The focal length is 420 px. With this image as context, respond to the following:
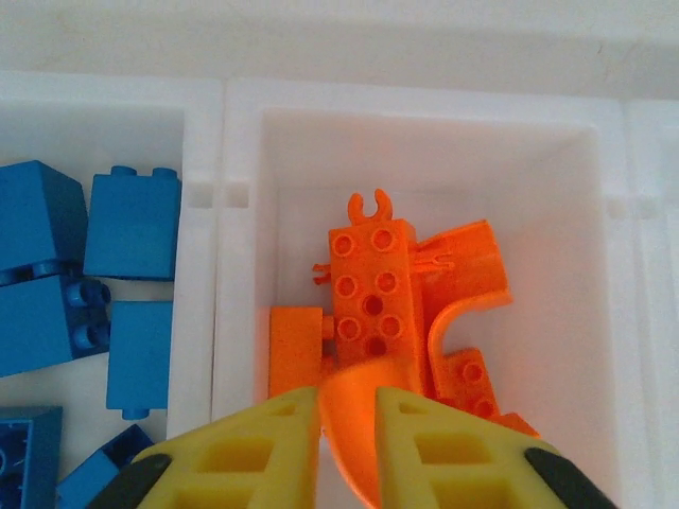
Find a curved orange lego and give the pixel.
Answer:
(350, 437)

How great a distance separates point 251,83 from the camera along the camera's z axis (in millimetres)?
117

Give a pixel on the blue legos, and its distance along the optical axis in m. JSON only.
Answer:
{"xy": [133, 223], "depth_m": 0.153}

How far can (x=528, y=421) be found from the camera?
160 millimetres

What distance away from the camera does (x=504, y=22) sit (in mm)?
214

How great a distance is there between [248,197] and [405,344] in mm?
74

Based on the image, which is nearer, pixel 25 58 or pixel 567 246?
pixel 567 246

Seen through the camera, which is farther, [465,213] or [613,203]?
[465,213]

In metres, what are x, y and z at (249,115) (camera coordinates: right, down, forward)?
(-0.025, -0.039, 0.115)

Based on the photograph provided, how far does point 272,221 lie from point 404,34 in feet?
0.418

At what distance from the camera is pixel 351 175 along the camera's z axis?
165mm

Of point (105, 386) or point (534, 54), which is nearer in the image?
point (105, 386)

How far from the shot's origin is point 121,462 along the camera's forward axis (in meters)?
0.149

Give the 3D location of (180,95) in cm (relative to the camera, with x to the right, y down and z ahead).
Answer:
(-4.4, -4.4, 11.5)

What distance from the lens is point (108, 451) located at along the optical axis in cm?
14.7

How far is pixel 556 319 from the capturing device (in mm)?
143

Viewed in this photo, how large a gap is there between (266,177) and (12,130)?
76mm

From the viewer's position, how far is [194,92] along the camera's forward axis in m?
0.115

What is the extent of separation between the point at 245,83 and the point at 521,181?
0.109 meters
